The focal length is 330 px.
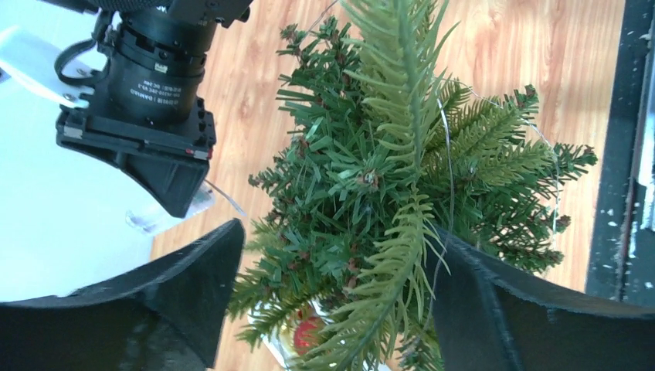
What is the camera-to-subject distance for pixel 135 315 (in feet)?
0.207

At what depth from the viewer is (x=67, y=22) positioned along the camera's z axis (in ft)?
1.557

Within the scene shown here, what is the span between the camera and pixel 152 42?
211mm

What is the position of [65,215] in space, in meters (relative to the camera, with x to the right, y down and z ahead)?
(-0.412, 0.041, 0.507)

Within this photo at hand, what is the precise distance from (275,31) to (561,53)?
1.524 ft

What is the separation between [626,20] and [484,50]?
170mm

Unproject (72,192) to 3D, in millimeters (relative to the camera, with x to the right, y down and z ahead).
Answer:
(-405, 5, 511)

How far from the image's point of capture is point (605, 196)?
41.0 cm

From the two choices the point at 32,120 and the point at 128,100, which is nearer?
the point at 128,100

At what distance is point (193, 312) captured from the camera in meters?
0.090

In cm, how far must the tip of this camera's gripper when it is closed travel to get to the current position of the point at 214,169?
52.8

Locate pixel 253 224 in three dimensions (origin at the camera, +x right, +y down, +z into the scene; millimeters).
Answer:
(-138, 62, 579)

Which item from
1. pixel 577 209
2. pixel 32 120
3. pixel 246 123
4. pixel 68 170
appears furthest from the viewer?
pixel 246 123

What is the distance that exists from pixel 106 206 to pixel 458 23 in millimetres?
639

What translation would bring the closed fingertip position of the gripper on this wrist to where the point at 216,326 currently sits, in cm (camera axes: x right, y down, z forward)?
(-3.7, 2.8, -4.0)

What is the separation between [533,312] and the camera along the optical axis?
6.4cm

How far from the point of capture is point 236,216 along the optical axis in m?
0.593

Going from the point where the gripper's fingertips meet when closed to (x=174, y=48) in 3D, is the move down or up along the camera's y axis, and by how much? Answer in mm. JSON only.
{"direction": "up", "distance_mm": 108}

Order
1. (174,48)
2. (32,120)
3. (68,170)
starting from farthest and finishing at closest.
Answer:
(68,170)
(32,120)
(174,48)

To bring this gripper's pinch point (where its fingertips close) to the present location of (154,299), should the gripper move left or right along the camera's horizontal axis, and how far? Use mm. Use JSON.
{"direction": "left", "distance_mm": 37}

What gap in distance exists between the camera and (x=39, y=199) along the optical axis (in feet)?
1.552

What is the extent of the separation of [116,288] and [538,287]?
3.90 inches

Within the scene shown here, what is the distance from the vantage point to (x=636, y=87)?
1.378 feet

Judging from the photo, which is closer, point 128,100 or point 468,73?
point 128,100

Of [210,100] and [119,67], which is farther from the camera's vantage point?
[210,100]

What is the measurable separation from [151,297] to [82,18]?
604 mm

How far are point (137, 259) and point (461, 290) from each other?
68.4 centimetres
